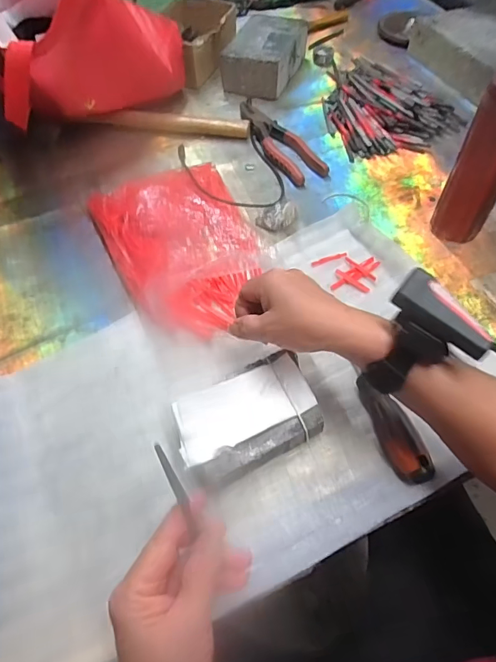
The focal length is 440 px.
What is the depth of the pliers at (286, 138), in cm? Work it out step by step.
Edges: (246, 99), (325, 178)
True size parallel to the image plane ≈ 16.4 cm
Size in pixels = sqrt((325 - 246)^2 + (178 - 99)^2) = 112 px
Distance = focal length * true size / size in pixels = 440 * 16.4 / 112 = 64.4 cm
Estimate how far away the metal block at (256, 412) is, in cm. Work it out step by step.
Edges: (179, 454), (311, 389)
True size parallel to the image plane ≈ 13.2 cm
Size in pixels = sqrt((311 - 179)^2 + (454 - 389)^2) = 147 px
Distance = focal length * true size / size in pixels = 440 * 13.2 / 147 = 39.5 cm
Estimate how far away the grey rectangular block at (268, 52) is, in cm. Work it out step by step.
Edges: (219, 57), (304, 57)
True size parallel to the image plane ≈ 14.2 cm
Size in pixels = 304 - 219 = 85 px
Distance = focal length * true size / size in pixels = 440 * 14.2 / 85 = 73.5 cm
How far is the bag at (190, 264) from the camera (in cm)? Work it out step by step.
Edges: (136, 180), (225, 331)
True size parallel to the image plane ≈ 20.6 cm
Size in pixels = sqrt((225 - 136)^2 + (331 - 180)^2) = 175 px
Distance = focal length * true size / size in pixels = 440 * 20.6 / 175 = 51.8 cm
